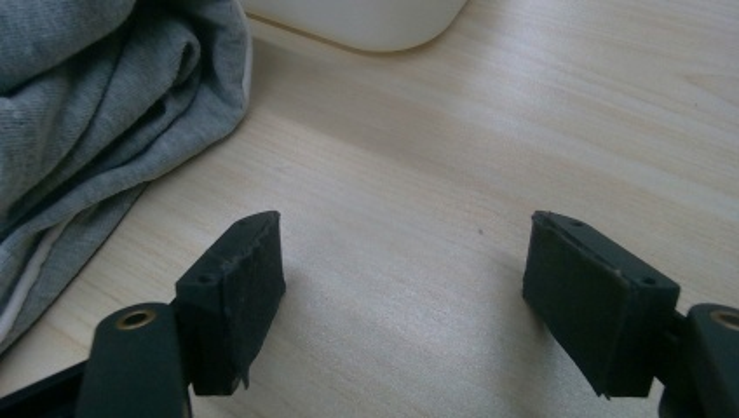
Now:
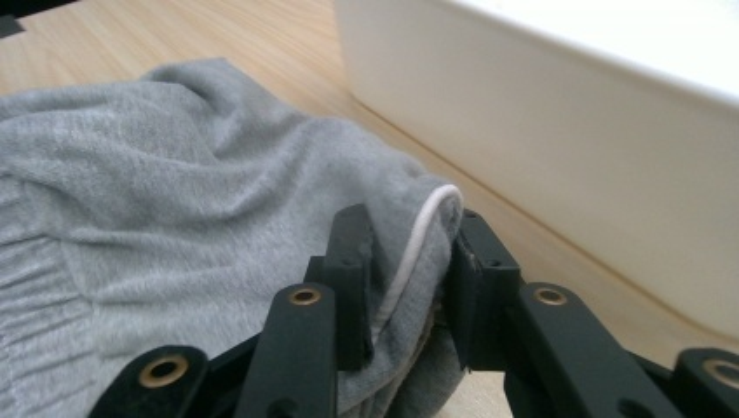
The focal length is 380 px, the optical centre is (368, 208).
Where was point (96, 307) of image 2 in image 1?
out of view
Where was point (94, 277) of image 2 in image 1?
out of view
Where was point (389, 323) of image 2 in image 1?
moved
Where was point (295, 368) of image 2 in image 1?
on the gripper
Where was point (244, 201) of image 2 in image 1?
out of view
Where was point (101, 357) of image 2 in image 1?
out of view
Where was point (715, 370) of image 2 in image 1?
on the gripper
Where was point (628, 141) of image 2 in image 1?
out of view
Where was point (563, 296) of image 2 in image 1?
on the gripper
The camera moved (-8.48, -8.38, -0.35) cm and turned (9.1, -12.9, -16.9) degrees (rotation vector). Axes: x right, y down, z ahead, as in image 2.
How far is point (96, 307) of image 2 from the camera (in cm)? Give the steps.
Match in image 1: out of view, so can't triangulate
Depth ≈ 13.6 cm
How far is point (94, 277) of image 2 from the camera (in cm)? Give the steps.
Match in image 1: out of view, so can't triangulate
Depth ≈ 14.1 cm
